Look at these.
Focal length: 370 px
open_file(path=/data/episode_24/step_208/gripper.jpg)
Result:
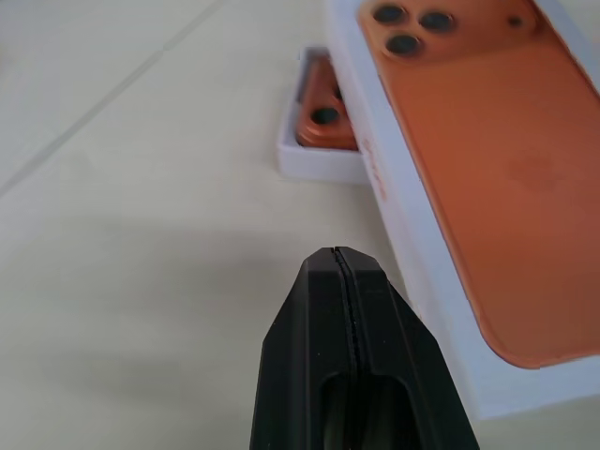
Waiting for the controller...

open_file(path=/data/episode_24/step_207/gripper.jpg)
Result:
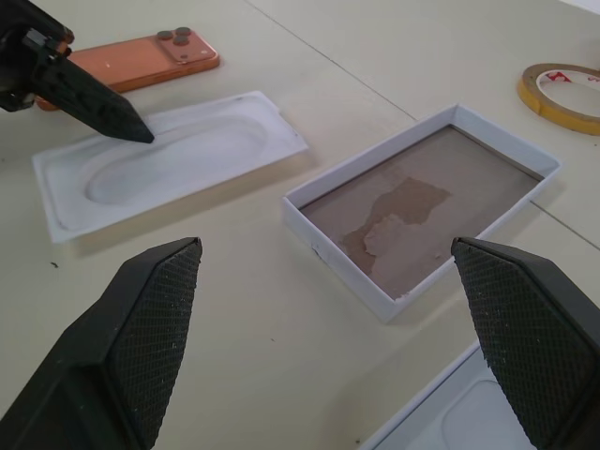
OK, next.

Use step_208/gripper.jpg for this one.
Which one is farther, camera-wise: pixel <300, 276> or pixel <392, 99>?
Pixel <392, 99>.
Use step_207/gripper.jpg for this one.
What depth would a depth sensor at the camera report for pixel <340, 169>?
24.8cm.
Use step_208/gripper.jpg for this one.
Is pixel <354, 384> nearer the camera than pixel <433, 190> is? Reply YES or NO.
YES.
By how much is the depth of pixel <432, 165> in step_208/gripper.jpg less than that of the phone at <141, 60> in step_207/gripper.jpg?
22.6cm.
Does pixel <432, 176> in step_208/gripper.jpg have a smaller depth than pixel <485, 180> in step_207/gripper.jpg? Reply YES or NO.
YES.
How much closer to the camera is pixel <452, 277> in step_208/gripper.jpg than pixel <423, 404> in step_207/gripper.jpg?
6.9cm.
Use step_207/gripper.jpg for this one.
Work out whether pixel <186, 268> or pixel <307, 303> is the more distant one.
Pixel <307, 303>.
